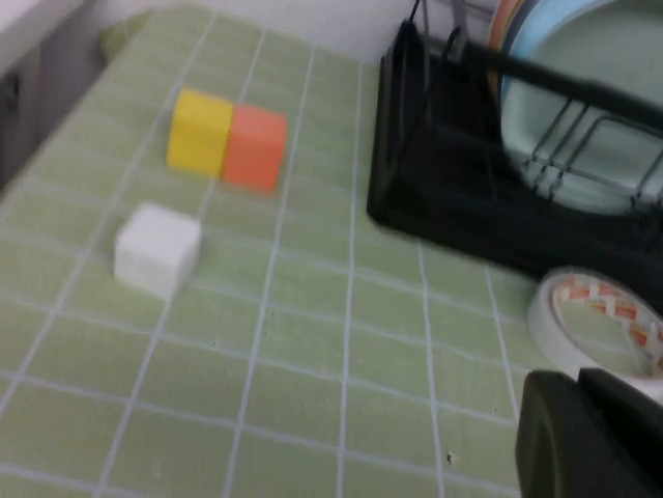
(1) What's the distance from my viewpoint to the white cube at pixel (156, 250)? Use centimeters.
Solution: Around 32.4cm.
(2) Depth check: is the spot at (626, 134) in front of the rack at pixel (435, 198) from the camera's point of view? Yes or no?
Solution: No.
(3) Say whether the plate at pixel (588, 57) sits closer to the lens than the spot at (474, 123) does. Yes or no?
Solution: Yes.
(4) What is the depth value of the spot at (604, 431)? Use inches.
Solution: Around 3.5in.
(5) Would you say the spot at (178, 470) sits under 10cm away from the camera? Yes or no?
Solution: No.
